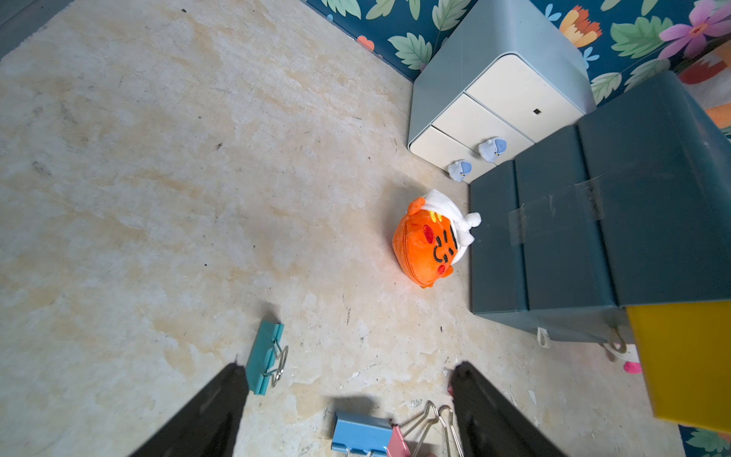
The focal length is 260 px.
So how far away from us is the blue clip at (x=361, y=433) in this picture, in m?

0.224 m

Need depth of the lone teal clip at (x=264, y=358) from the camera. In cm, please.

21.2 cm

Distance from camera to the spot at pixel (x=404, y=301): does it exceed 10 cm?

yes

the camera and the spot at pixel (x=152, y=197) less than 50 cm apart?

yes

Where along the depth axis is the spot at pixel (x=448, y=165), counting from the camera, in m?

0.395 m

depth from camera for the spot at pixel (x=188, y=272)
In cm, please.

22.3 cm

